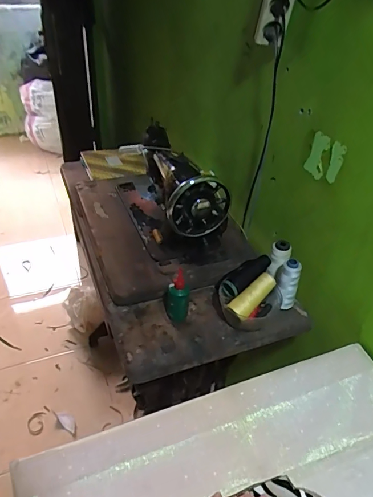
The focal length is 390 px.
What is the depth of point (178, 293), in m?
0.761
